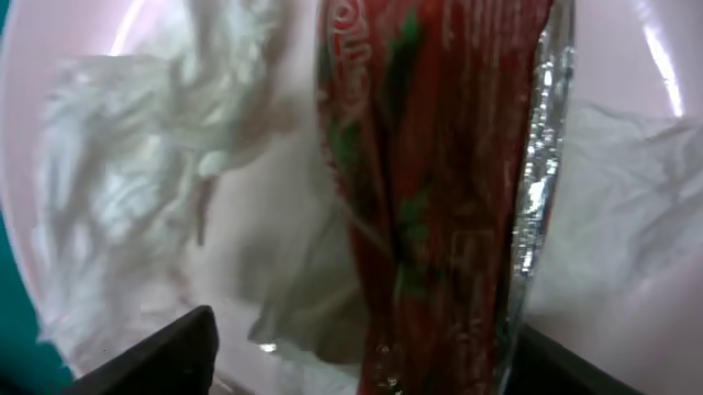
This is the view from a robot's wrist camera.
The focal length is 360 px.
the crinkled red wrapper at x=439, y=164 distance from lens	6.7 centimeters.
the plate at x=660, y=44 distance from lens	8.0 centimeters.
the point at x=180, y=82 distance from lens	10.2 centimeters.
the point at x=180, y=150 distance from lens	10.5 centimeters.
